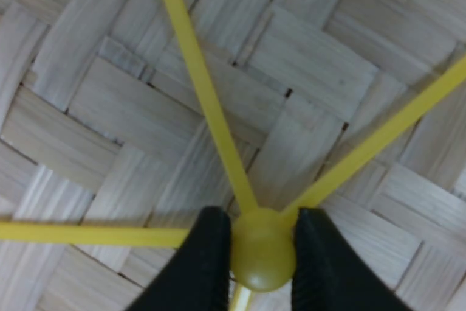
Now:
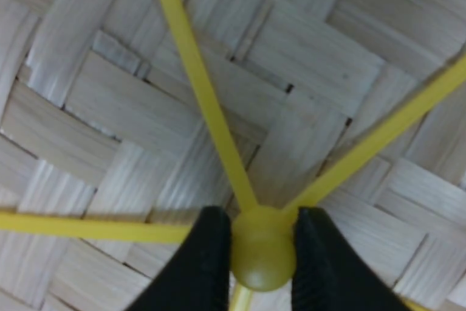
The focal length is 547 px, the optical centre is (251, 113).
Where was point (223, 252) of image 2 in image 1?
on the gripper
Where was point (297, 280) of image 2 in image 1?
on the gripper
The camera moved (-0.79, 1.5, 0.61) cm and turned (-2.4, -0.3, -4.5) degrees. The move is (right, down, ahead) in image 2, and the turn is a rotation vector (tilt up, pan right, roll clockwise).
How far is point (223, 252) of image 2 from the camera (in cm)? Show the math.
Same point in image 1: it moves with the camera, so can't triangulate
Depth by eye ≈ 9.9 cm
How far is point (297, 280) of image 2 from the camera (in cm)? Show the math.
Same point in image 1: it moves with the camera, so can't triangulate
Depth by eye ≈ 10.9 cm
